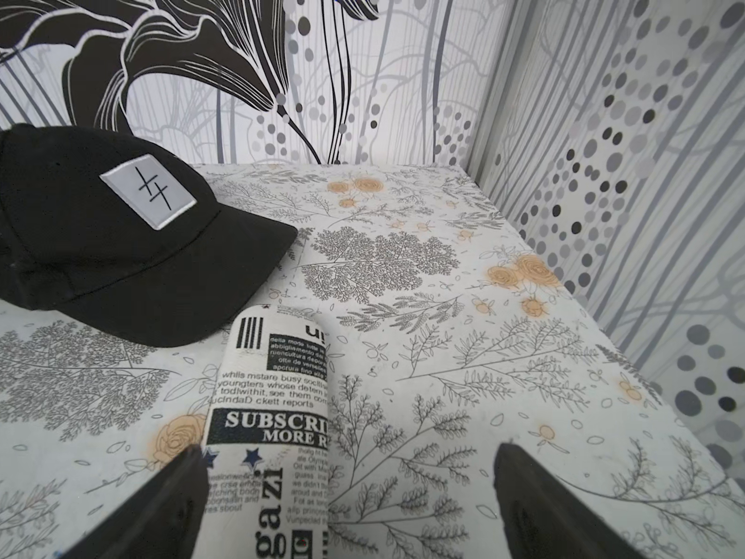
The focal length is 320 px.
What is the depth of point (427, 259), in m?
0.303
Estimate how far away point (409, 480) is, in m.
0.167
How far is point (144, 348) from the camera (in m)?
0.215
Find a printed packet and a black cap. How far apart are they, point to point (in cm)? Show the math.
Printed packet: at (271, 391), depth ≈ 16.1 cm
Black cap: at (102, 243), depth ≈ 21.2 cm
Difference across the image ≈ 14.8 cm
Depth difference = 21.2 - 16.1 = 5.1 cm
Total distance = √(difference across the image² + depth difference²) = √(14.8² + 5.1²) = 15.7 cm
